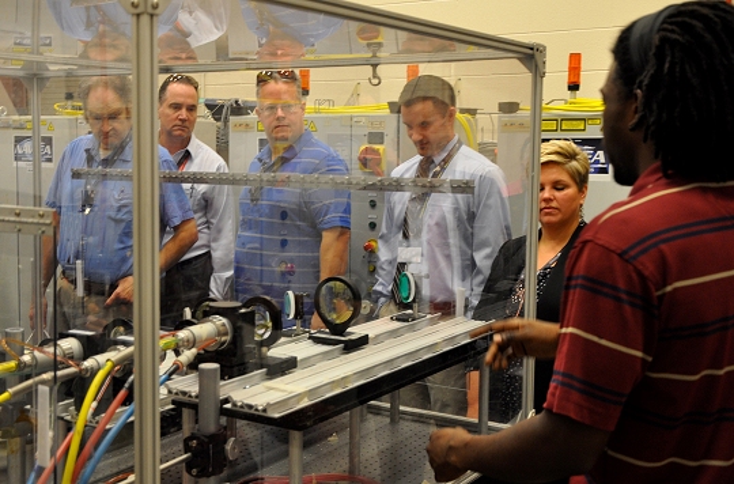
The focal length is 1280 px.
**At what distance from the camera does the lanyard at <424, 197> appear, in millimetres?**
3985

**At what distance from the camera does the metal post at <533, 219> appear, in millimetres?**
3859

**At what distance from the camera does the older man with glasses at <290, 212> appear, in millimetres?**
4183

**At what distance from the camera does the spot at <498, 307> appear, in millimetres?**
3894

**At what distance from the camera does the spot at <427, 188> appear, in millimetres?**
3973

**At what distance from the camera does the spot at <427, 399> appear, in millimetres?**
3654

